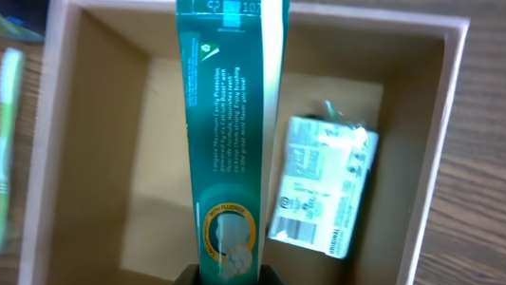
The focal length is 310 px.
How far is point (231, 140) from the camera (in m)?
0.07
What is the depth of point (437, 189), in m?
0.21
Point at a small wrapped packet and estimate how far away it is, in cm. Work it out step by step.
Location: (323, 190)
Endpoints: (312, 249), (334, 121)
Apparent size = sqrt((334 - 312)**2 + (249 - 121)**2) = 130 px
Actual size ~ 8.4 cm
Depth = focal length * actual size / apparent size = 310 * 8.4 / 130 = 20.0 cm
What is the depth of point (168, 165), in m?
0.25
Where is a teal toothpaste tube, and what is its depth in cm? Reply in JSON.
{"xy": [230, 142], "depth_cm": 7.1}
